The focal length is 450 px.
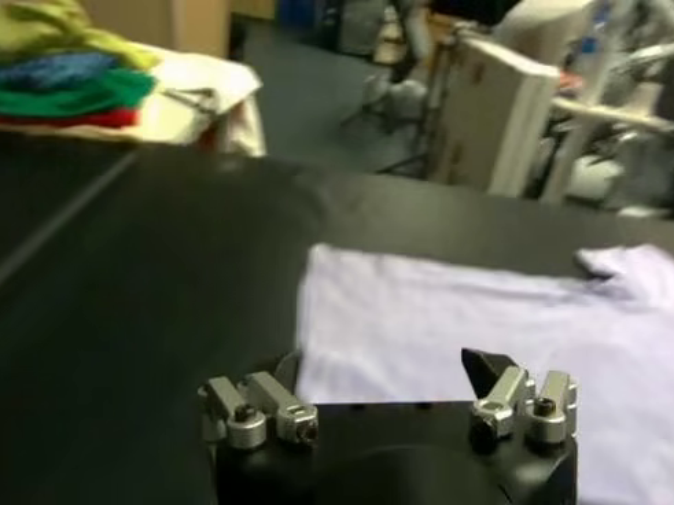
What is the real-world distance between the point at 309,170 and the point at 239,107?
63.7 cm

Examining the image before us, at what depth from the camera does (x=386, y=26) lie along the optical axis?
17.292ft

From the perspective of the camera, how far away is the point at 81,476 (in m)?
0.260

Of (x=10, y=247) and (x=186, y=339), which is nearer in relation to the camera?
(x=186, y=339)

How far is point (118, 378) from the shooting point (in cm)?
31.9

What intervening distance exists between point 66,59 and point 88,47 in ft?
0.135

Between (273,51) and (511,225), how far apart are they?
17.363ft

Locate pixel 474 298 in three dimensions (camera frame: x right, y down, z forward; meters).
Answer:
(0.139, 0.046, 0.449)

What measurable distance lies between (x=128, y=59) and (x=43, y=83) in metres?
0.143

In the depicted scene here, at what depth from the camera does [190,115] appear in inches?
30.76

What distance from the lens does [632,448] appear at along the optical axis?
31.9cm

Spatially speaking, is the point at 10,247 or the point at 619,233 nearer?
the point at 10,247

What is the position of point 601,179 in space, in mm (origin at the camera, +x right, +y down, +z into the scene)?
(1681, -465, 2748)

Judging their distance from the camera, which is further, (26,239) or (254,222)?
(254,222)

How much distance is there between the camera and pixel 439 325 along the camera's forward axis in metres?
0.407

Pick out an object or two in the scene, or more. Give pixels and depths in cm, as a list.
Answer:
- shirt (553, 342): 40.7 cm

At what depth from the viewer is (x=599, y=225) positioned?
2.086ft

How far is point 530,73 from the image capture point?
48.30 inches
